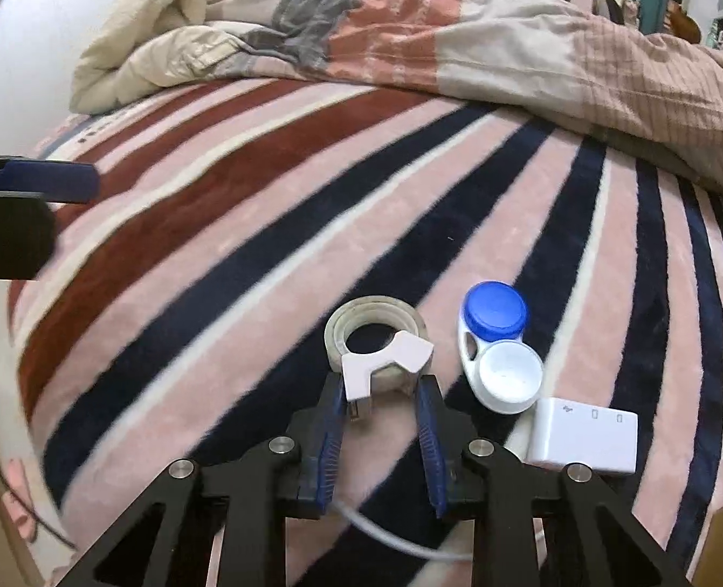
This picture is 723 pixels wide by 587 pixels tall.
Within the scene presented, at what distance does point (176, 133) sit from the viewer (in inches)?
11.72

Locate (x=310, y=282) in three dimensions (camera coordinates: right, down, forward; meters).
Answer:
(-0.025, -0.005, 0.163)

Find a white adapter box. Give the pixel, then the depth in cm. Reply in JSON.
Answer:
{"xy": [584, 442], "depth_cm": 9.7}

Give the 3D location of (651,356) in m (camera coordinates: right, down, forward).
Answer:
(0.154, 0.033, 0.125)

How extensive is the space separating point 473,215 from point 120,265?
8.98 inches

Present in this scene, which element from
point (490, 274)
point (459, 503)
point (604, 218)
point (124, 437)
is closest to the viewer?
point (459, 503)

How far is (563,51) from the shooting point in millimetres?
236

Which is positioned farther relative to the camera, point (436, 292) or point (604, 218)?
point (604, 218)

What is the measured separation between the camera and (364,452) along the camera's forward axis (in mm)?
113

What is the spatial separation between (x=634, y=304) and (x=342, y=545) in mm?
194

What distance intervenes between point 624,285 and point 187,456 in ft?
0.80

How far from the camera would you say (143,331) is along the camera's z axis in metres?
0.14

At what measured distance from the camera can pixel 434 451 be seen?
77 millimetres

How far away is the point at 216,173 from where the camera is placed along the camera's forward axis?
0.759 feet

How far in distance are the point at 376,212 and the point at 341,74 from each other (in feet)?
0.95

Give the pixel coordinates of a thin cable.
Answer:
(393, 536)

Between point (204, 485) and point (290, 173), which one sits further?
point (290, 173)

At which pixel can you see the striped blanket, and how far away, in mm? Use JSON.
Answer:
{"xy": [269, 234], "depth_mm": 185}

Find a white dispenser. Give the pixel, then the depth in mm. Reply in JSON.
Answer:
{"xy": [411, 351], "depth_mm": 121}

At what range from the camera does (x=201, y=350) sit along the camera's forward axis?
140mm

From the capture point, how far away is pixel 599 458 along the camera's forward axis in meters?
0.09
